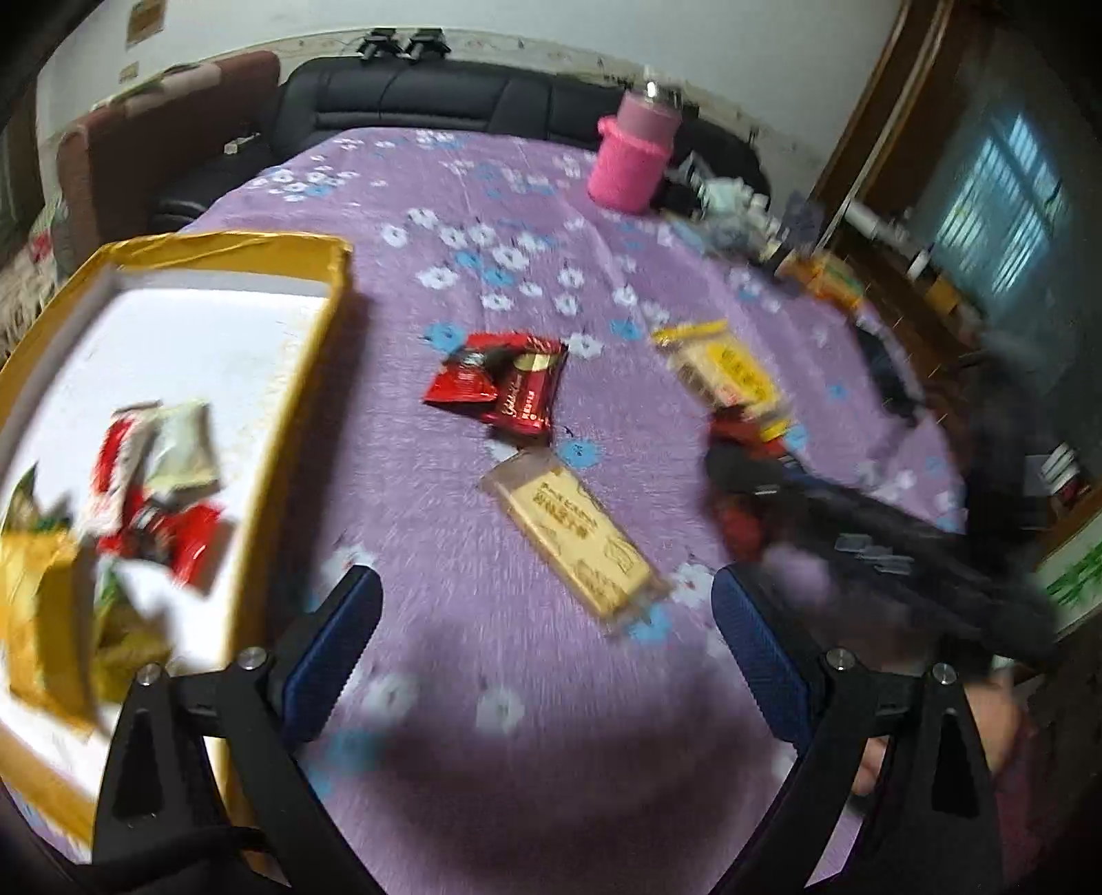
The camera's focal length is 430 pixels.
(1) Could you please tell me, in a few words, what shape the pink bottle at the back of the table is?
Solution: Roughly cylindrical
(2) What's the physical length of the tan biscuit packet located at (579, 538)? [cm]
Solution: 9.2 centimetres
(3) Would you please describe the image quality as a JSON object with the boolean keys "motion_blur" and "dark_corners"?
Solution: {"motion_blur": true, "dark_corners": true}
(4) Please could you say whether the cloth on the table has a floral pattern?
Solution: Yes, it does.
